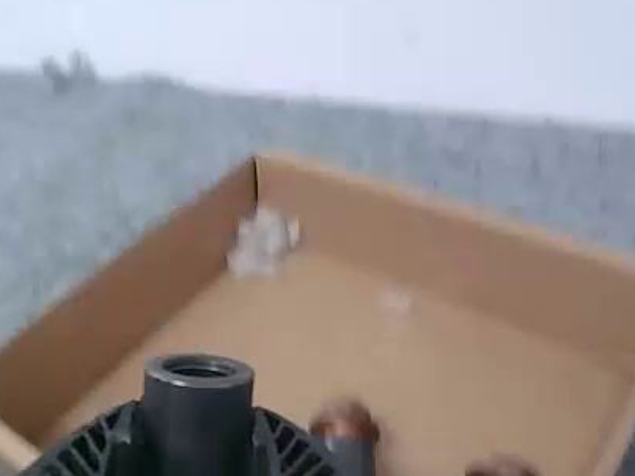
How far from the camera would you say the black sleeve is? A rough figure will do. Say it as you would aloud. four inches
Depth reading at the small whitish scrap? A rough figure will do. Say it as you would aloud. eleven inches
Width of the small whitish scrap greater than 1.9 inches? no
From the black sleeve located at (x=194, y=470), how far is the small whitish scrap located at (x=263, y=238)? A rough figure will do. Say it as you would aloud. seven inches
